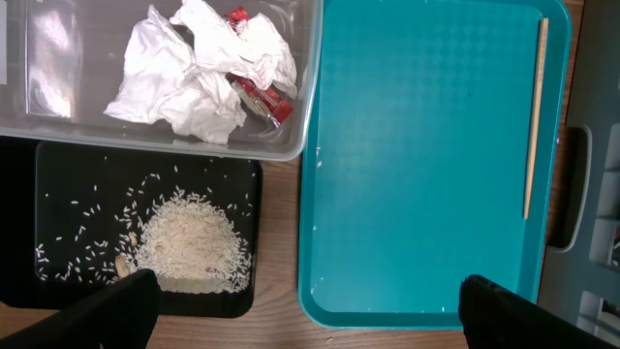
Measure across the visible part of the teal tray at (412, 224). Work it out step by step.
True size ≈ 30.2 cm
Edges: (304, 156), (551, 169)
Size in the image = √((551 − 304)² + (169 − 156)²) = 247 px
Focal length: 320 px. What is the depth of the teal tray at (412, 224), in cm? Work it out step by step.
Distance = focal length × true size ÷ size in the image = 320 × 30.2 ÷ 247 = 39.1 cm
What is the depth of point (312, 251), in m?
0.386
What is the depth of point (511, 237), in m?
0.401
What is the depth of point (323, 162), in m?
0.374
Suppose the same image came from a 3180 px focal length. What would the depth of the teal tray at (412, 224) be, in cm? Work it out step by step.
Distance = focal length × true size ÷ size in the image = 3180 × 30.2 ÷ 247 = 388.8 cm
